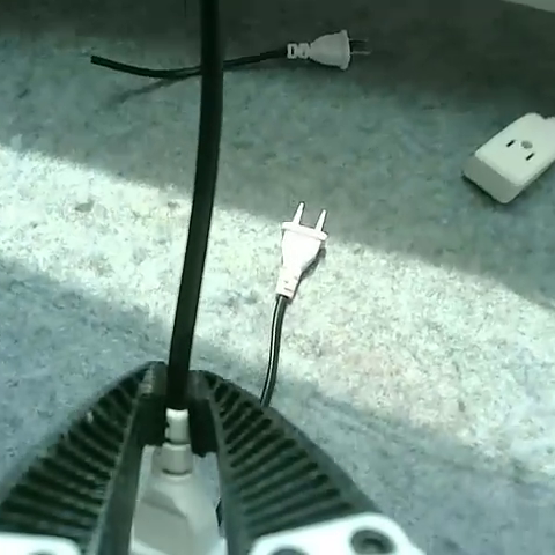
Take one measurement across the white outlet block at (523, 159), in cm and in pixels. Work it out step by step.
Actual size ~ 3.1 cm
Edge pixels: (499, 132), (538, 176)
Apparent size = sqrt((538 - 499)**2 + (176 - 132)**2) = 59 px
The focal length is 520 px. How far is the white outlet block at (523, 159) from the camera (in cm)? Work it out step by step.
Depth = focal length * actual size / apparent size = 520 * 3.1 / 59 = 27.3 cm
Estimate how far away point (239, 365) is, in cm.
26.2
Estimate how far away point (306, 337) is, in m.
0.27
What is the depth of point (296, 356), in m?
0.26
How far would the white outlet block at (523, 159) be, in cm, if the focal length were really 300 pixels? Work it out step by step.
Depth = focal length * actual size / apparent size = 300 * 3.1 / 59 = 15.8 cm
